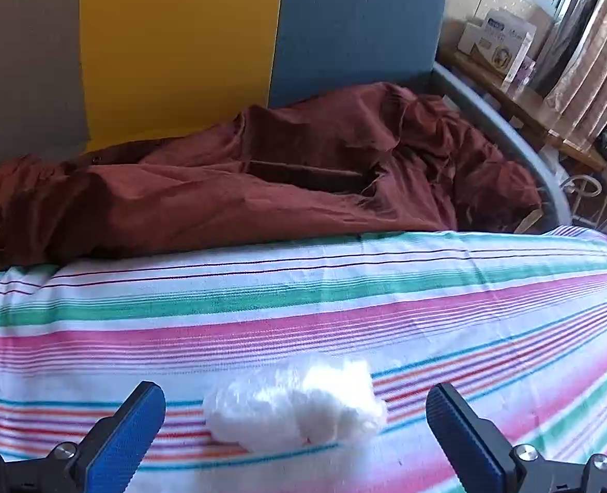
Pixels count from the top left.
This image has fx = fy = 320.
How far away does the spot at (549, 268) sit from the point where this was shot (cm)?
25.0
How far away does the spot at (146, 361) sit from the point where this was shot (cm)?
13.4
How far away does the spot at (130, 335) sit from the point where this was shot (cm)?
14.0
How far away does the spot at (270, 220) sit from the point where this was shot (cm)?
19.8
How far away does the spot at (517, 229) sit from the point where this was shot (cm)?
41.4
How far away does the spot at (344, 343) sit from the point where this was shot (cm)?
16.2
